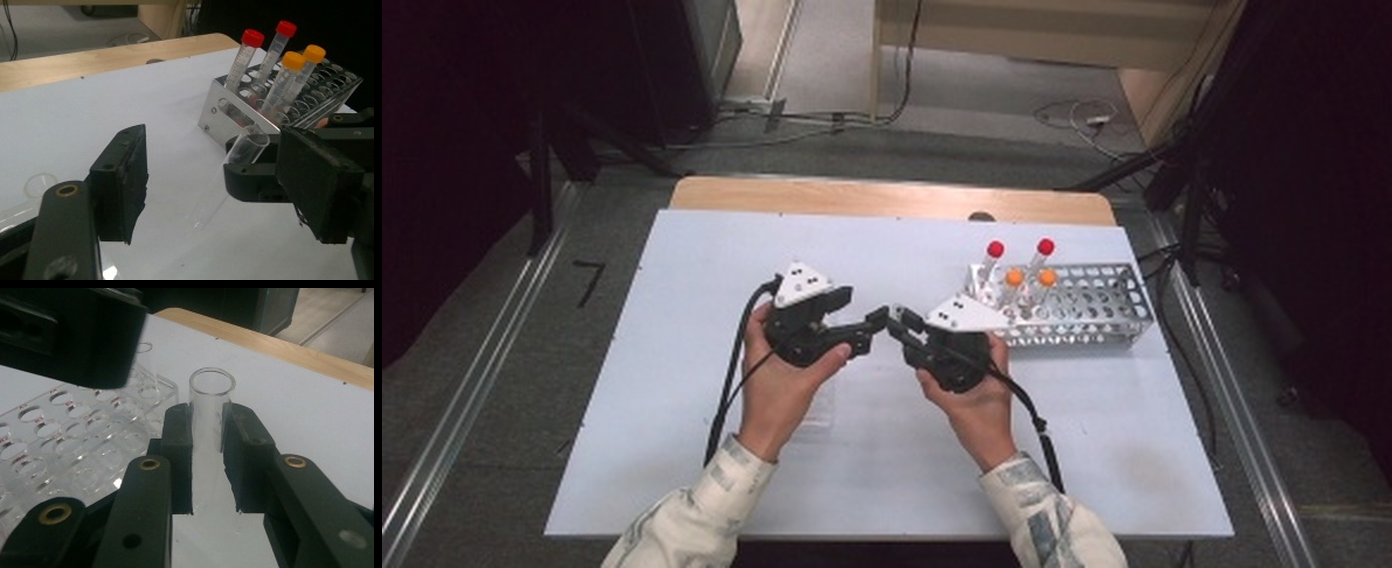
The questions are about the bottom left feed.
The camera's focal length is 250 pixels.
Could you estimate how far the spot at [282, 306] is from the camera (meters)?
1.634 m
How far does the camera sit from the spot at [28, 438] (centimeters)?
16.7 cm
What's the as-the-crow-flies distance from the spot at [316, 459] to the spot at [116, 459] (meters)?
0.179 m
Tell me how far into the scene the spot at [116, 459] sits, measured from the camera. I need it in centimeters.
19.3 cm
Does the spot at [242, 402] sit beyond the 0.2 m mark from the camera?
yes
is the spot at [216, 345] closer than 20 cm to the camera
no
